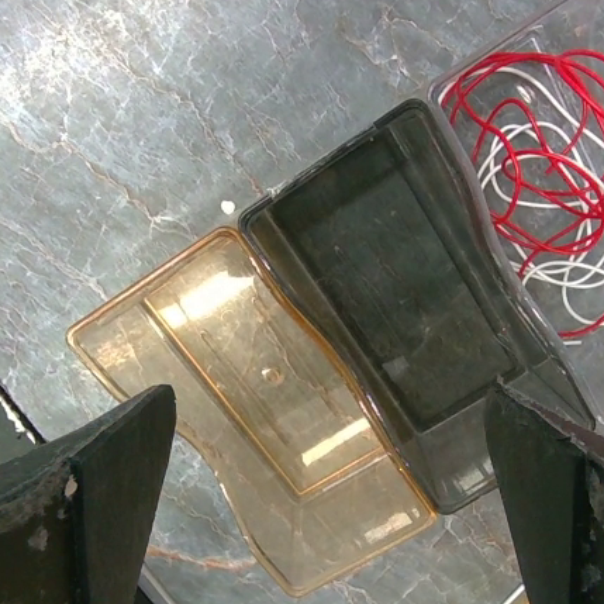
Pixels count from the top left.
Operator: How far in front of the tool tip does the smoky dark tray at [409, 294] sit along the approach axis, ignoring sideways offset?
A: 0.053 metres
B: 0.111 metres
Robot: B
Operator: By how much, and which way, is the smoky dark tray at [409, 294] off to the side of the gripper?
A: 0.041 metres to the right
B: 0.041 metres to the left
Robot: A
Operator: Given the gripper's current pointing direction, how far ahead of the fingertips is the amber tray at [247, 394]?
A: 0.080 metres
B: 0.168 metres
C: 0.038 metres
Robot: A
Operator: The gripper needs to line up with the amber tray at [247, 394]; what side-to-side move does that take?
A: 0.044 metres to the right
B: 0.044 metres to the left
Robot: B
